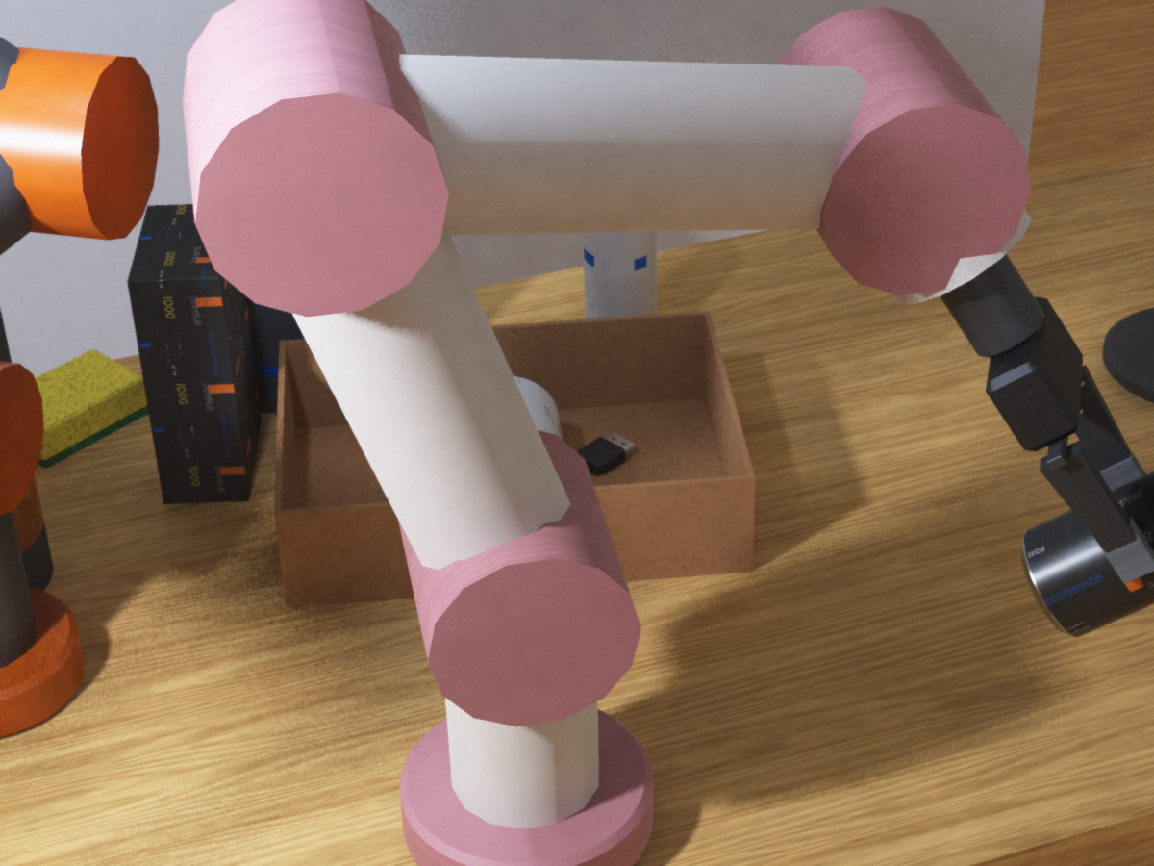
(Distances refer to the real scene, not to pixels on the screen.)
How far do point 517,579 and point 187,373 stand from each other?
0.44 m

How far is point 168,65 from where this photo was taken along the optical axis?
1.81 metres

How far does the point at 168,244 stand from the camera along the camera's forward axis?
1.43 m

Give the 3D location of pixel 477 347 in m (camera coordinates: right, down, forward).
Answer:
(-0.046, -0.040, 1.026)

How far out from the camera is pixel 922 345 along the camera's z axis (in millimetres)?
1633

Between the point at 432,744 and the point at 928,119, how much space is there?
45.0 cm

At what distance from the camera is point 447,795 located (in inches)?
47.63

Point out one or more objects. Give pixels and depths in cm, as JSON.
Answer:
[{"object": "sponge", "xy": [87, 403], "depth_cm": 154.0}]

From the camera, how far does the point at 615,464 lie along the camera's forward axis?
150.7 centimetres

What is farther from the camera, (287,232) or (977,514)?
(977,514)

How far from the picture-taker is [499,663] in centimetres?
109.4

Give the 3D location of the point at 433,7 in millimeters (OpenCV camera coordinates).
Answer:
(-122, -360, 1861)

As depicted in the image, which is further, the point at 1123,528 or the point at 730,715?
the point at 730,715

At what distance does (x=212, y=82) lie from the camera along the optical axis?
3.131 feet

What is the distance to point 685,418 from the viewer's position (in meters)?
1.56

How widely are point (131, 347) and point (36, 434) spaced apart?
69.0 centimetres

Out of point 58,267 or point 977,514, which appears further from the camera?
point 58,267

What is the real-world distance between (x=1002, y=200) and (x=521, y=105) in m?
0.27
